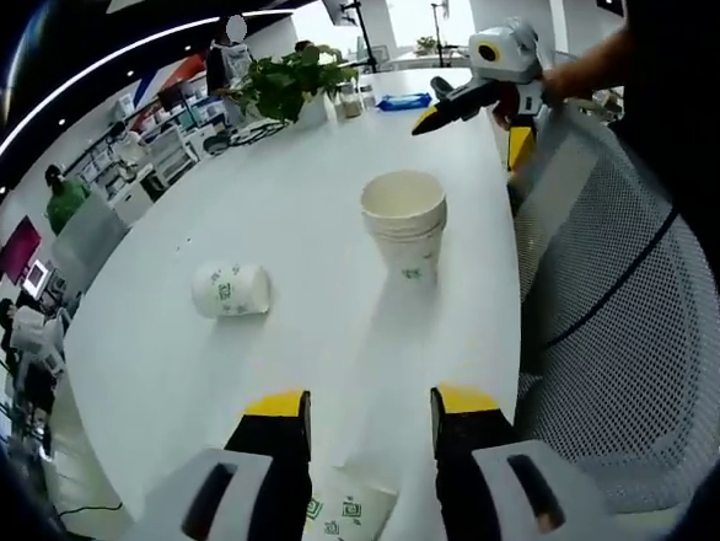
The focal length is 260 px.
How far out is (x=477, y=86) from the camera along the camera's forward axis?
240 mm

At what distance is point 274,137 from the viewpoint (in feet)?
2.692

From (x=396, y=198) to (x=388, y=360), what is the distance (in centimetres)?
15.0

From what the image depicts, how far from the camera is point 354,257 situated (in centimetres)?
32.4

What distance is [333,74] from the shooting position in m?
0.629

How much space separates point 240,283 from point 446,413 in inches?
9.71

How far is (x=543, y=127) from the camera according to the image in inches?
10.28

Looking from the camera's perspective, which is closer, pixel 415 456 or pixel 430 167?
pixel 415 456

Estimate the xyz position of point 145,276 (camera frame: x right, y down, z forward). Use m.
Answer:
(-0.492, 0.014, 0.446)

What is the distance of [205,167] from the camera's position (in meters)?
0.851

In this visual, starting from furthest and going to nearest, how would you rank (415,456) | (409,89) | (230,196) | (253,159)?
(409,89) → (253,159) → (230,196) → (415,456)

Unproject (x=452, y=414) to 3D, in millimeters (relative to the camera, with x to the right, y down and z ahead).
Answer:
(34, 53, 81)

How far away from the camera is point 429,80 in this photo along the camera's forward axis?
3.376 feet

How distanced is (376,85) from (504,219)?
4.045 feet

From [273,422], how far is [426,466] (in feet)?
0.517

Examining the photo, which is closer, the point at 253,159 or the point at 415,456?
the point at 415,456

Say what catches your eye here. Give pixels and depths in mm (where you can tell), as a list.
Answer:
- white table (324, 196): 436 mm
- grey mesh chair (619, 280)
- potted plant (285, 84): 582 mm
- blue pack (404, 101): 691 mm

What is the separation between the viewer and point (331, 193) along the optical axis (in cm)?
43.8
